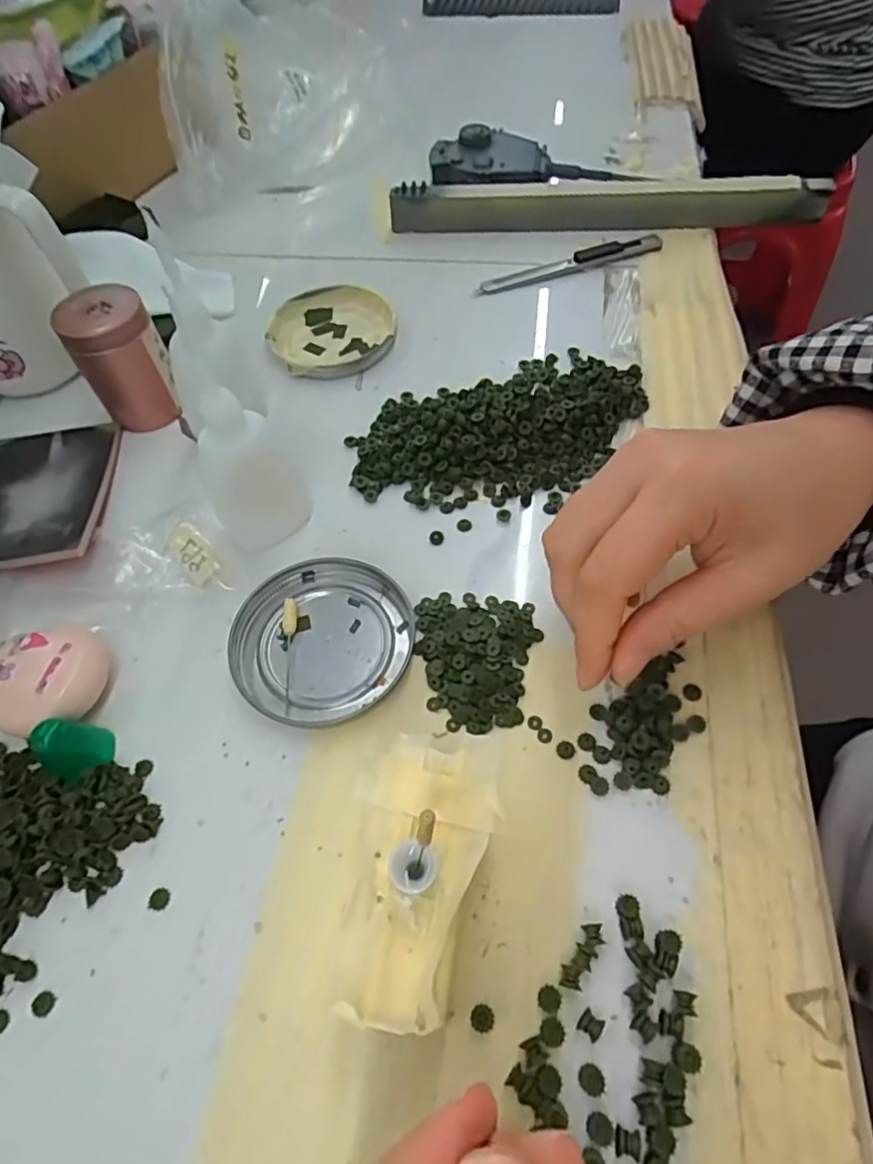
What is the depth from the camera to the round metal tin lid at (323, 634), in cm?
27.2
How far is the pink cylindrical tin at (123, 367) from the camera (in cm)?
33.1
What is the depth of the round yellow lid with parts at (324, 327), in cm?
38.7
